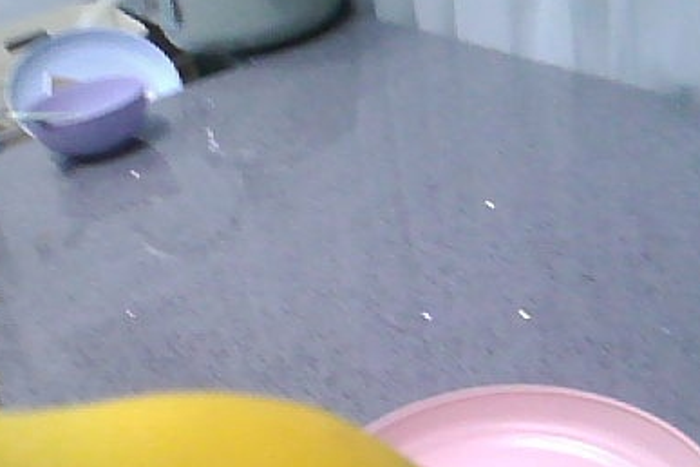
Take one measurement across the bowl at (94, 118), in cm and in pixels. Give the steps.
Real size ≈ 12.4 cm
Opposite edges: (25, 127), (145, 110)
Size in the image = √((145 - 25)² + (127 - 110)²) = 121 px
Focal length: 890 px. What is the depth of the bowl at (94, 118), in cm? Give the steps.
Depth = focal length × real size / size in the image = 890 × 12.4 / 121 = 91.2 cm
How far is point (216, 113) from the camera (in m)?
0.975
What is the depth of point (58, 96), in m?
1.010
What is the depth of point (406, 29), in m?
1.081
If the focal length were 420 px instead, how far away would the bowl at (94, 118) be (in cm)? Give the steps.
Depth = focal length × real size / size in the image = 420 × 12.4 / 121 = 43.0 cm
